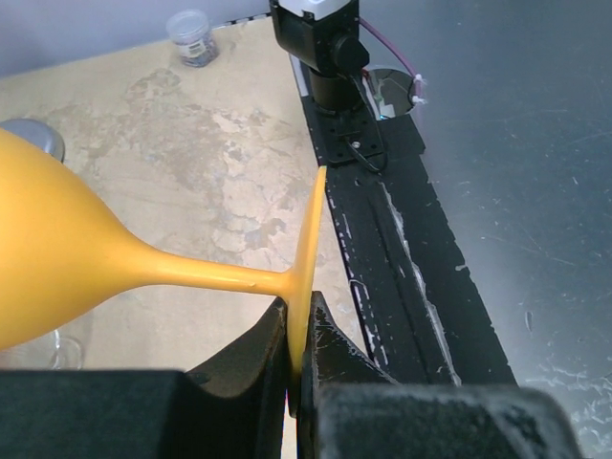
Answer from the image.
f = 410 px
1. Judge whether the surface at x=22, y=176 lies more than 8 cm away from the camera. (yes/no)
Yes.
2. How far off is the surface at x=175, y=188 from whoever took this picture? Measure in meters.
0.50 m.
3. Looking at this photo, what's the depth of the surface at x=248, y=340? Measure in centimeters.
10 cm.
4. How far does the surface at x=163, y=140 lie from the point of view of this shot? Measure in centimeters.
55 cm.
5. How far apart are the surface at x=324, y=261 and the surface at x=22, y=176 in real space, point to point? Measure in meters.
0.33 m.
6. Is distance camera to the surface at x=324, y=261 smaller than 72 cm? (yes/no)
Yes.
